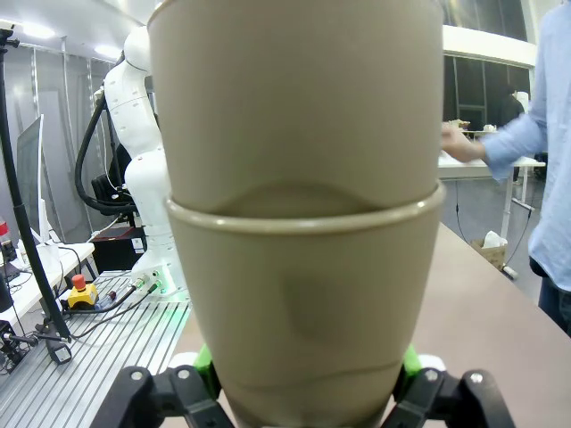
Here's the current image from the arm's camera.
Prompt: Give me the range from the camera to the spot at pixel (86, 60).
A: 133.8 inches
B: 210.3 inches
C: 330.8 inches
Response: A

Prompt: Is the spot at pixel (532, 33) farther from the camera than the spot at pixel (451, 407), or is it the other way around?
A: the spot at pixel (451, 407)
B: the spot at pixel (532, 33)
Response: B

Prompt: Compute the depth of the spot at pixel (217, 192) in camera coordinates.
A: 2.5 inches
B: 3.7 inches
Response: A

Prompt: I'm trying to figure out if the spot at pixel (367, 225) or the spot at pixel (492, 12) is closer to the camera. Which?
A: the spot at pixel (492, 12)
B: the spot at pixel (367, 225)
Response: B

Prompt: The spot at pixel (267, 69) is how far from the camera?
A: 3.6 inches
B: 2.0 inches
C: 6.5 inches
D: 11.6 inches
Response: B

